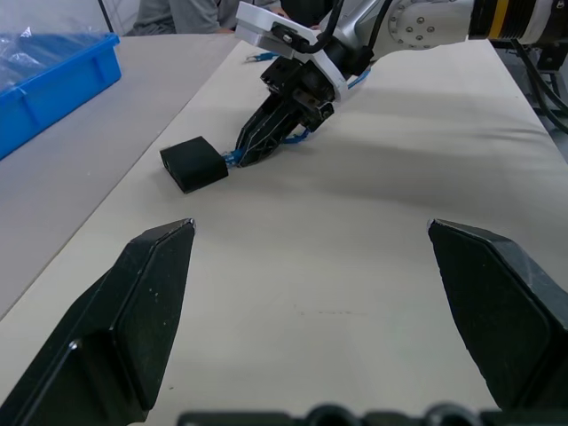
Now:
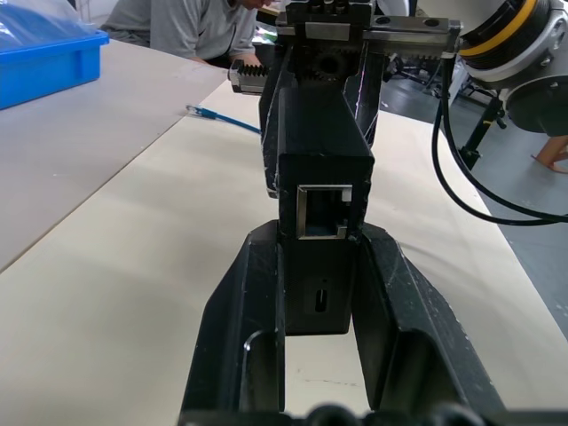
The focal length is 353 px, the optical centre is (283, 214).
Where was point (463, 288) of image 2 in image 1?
[490, 202]
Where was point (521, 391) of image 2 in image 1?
hidden
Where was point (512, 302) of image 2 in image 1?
[554, 207]
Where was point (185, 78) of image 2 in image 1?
[199, 54]
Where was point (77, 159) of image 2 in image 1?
[105, 155]
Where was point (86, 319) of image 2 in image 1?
hidden
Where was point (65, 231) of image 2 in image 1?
[97, 219]
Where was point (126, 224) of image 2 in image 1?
[146, 203]
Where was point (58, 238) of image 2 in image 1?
[92, 226]
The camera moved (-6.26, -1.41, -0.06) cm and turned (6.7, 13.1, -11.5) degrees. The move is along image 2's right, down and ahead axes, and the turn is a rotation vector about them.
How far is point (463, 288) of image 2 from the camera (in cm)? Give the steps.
In image 1: (490, 202)
Lens distortion: small
Corrected for the turn = (490, 202) rotated by (-6.7, -13.1, 11.5) degrees = (389, 273)
Parallax in x = 389 - 463 = -74 px
Pixels from centre = 389 - 283 = 106 px
Depth = (focal length * move right - pixels from centre * move ahead) / parallax = (353 * (-6.26) - 106 * (-0.06)) / (-74) = (-2209.78 - (-6.36)) / (-74) = -2203.42 / (-74) = 29.8 cm
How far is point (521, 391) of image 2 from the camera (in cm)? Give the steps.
In image 1: hidden, so can't triangulate
Depth ≈ 22.7 cm
